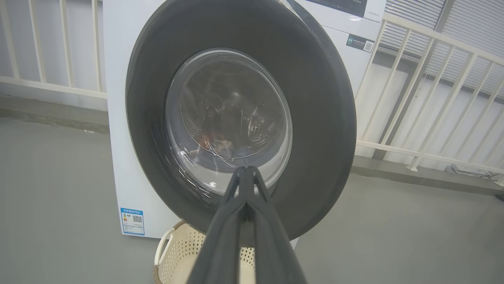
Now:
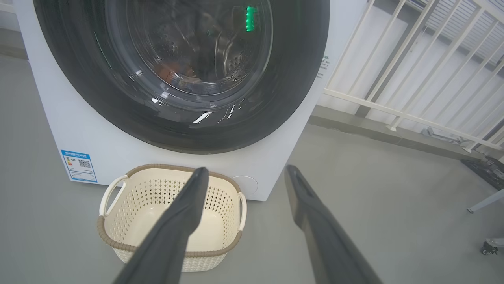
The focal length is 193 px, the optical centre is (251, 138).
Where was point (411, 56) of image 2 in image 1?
[417, 100]
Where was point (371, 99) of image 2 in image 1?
[386, 142]
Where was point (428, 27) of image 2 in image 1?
[427, 74]
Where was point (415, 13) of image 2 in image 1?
[413, 64]
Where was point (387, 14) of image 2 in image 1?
[386, 68]
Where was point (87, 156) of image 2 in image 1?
[141, 212]
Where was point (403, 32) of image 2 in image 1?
[404, 81]
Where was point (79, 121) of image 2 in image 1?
[139, 183]
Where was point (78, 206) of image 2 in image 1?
[127, 258]
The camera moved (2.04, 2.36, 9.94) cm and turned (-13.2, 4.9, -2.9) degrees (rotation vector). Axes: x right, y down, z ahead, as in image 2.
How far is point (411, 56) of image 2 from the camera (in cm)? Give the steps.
Match in image 1: (417, 100)
Lens distortion: too large to triangulate
Depth by eye ≈ 127.1 cm
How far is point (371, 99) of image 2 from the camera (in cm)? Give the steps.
Match in image 1: (386, 142)
Lens distortion: small
Corrected for the turn = (386, 142) rotated by (13.2, -4.9, 2.9) degrees = (366, 104)
Parallax in x = 366 - 371 = -5 px, too small to triangulate
Depth by eye ≈ 144.8 cm
